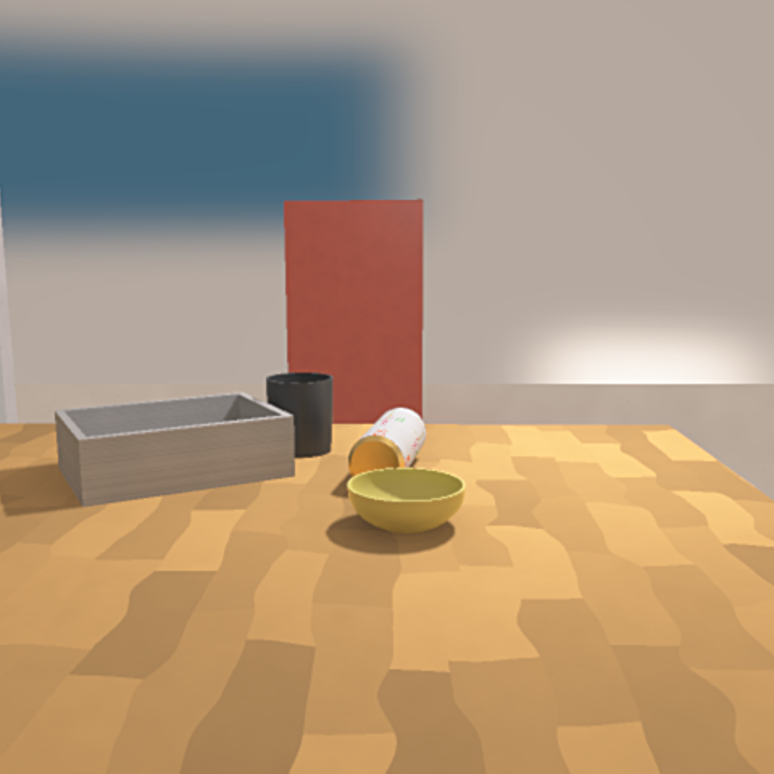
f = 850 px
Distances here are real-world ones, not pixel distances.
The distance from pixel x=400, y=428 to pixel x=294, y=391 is 132 mm.
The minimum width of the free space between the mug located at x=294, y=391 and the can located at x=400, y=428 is 52 mm.
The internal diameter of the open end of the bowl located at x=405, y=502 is 91 mm.
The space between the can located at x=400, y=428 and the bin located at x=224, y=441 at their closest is 62 mm.
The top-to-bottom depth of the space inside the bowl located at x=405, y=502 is 30 mm.
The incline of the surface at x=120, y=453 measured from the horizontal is 90 degrees.
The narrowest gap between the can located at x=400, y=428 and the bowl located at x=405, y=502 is 35 mm.
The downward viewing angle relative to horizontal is 10 degrees.
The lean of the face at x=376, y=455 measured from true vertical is 0 degrees.
